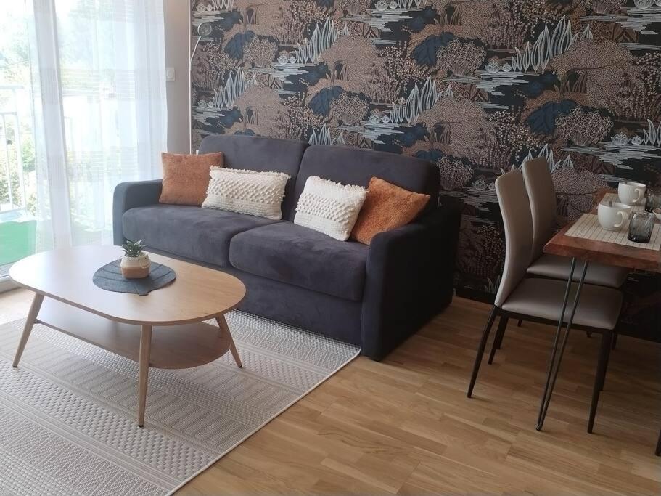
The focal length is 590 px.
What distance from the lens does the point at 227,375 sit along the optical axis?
266 cm

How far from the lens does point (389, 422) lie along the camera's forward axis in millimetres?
2369

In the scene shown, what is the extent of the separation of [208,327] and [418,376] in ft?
3.27

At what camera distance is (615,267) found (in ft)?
9.36

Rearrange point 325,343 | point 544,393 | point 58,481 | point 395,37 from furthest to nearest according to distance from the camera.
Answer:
point 395,37
point 325,343
point 544,393
point 58,481

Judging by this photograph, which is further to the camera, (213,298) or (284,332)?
(284,332)

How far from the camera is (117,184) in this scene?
3.92 metres

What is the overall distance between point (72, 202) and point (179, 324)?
207 centimetres

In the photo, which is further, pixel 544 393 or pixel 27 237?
pixel 27 237

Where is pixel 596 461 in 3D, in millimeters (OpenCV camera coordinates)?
(987, 793, 2189)

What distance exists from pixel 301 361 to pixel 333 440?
25.2 inches

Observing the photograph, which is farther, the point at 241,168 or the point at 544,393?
the point at 241,168

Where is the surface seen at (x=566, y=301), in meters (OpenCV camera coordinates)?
(0.91, 0.21, 2.27)

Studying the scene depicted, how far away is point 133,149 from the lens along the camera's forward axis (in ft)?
13.7

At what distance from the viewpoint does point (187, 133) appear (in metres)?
4.67

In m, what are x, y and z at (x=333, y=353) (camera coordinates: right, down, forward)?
(0.01, 0.52, 2.91)

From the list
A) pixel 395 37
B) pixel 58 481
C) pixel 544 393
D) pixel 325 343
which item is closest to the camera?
pixel 58 481

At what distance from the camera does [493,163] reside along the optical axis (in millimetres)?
3498

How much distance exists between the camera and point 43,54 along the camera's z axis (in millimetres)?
3432

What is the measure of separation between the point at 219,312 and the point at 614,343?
7.16ft

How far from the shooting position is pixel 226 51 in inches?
170

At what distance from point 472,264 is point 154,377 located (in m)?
2.04

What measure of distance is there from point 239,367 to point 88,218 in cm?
186
